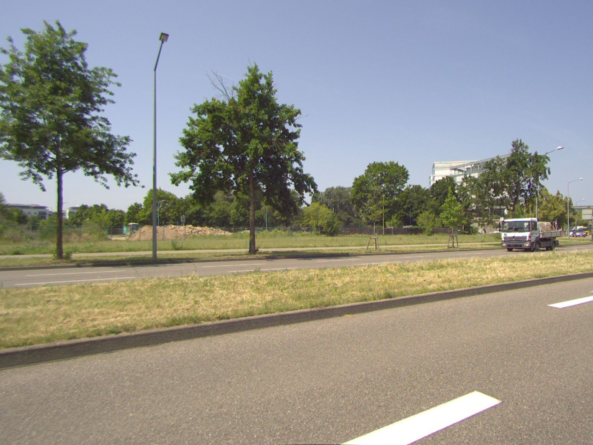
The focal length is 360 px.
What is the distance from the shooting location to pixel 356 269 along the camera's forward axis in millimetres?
10261

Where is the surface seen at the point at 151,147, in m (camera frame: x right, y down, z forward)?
(-7.45, -3.70, 19.25)

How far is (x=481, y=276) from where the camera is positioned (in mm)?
8905

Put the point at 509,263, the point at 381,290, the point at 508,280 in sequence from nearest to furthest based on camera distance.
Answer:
the point at 381,290 < the point at 508,280 < the point at 509,263

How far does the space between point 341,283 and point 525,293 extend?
414cm

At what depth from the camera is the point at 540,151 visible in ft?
121

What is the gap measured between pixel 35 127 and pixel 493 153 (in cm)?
3699

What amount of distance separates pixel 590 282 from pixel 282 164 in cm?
1540

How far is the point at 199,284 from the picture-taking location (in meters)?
7.98

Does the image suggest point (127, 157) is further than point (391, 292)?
Yes

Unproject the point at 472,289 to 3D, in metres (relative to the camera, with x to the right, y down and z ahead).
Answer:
(3.98, 1.45, 8.01)

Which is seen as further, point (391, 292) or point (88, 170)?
point (88, 170)

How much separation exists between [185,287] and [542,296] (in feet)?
24.6

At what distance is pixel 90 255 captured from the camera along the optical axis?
19.7 meters

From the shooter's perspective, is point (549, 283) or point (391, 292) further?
point (549, 283)

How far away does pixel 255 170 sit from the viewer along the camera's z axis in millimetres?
22574

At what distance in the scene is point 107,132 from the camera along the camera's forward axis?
17544 millimetres

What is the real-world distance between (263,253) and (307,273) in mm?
12252

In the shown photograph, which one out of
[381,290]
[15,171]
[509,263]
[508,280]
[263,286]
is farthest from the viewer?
[15,171]

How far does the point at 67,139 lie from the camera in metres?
15.9

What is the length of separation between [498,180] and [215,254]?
1161 inches

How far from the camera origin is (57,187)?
17.1 metres

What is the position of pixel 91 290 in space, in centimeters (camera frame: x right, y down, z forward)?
(-377, 122, 697)
